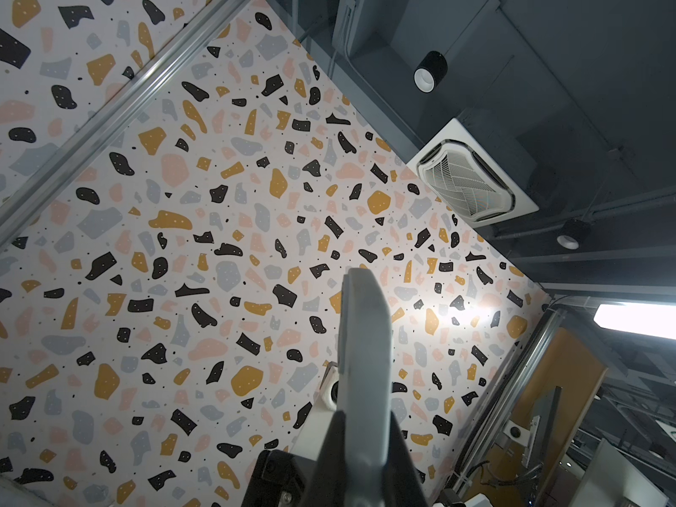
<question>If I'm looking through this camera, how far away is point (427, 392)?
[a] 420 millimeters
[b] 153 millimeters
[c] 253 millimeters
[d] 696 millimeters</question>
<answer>d</answer>
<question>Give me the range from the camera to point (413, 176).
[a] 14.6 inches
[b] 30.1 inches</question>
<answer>b</answer>
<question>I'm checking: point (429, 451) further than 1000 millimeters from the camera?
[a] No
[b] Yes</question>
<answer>a</answer>
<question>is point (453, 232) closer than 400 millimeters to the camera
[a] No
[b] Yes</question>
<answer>a</answer>
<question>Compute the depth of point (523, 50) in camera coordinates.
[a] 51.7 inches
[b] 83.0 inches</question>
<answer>b</answer>
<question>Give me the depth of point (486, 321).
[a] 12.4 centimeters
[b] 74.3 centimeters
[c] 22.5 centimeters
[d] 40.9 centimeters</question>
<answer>b</answer>
